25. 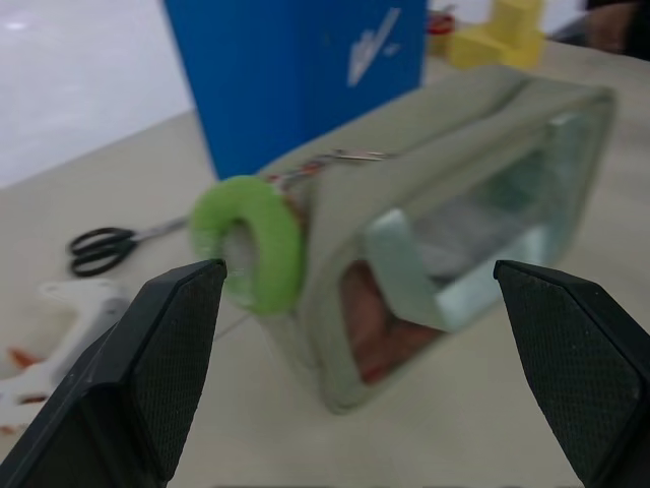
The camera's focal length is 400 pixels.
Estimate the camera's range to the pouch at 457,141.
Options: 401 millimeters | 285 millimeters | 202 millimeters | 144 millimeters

202 millimeters

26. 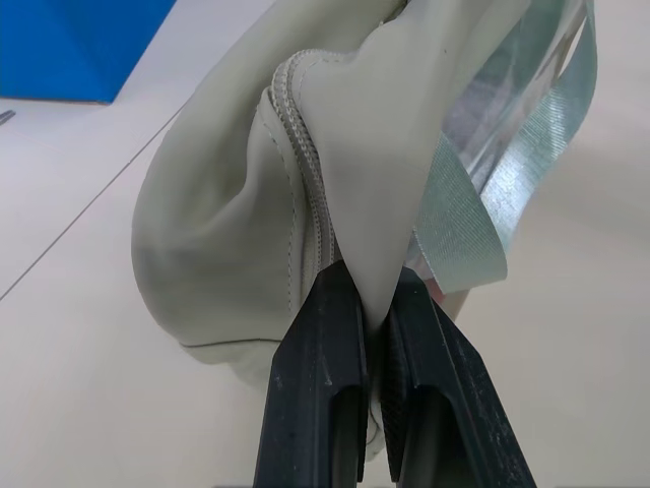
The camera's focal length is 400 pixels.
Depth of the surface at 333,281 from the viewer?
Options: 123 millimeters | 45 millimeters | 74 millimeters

74 millimeters

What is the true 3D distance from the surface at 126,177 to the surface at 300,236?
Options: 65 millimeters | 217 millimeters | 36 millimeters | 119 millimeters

217 millimeters

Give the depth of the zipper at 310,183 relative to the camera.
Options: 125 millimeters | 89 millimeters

89 millimeters

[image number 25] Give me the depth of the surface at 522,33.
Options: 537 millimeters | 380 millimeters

537 millimeters

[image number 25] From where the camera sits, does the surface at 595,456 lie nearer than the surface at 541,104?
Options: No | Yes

Yes

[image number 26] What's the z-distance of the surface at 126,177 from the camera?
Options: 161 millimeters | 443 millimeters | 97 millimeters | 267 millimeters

267 millimeters

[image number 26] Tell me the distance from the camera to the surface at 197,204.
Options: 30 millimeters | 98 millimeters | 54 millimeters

98 millimeters

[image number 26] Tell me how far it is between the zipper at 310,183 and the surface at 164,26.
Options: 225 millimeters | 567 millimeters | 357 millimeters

357 millimeters

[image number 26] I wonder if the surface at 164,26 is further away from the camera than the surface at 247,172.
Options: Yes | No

Yes

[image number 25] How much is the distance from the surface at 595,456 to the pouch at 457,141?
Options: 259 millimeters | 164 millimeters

164 millimeters

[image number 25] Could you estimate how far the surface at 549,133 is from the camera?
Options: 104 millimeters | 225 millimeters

225 millimeters

